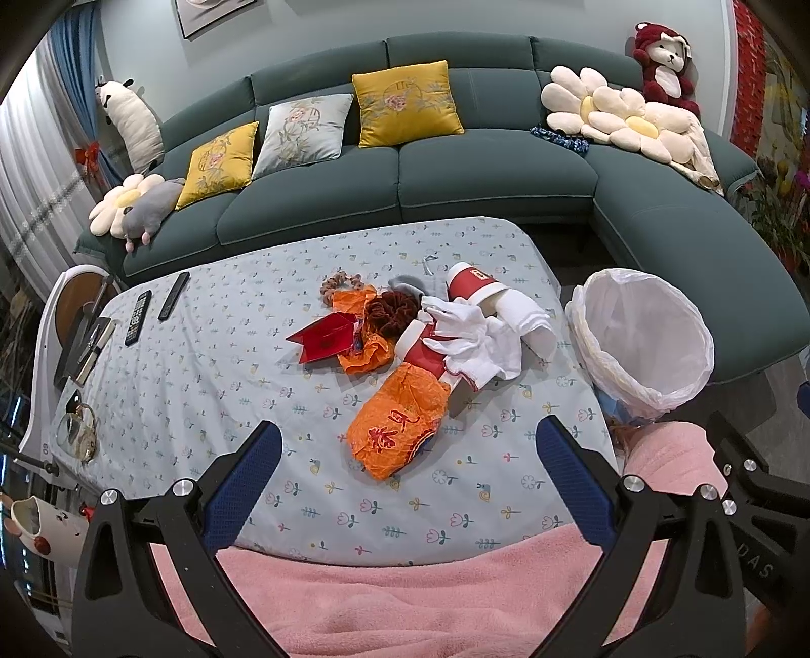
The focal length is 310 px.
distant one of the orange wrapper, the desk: The desk
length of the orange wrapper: 12.6 cm
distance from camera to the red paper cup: 43.6 cm
